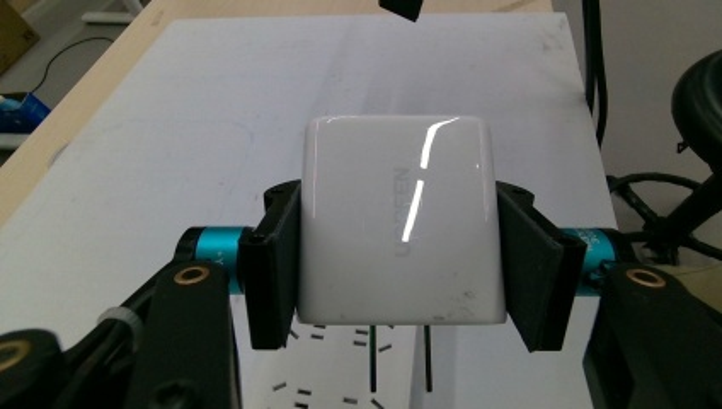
Query: Looking at the white charger, how wide is it?
Result: Best guess: 41 millimeters.
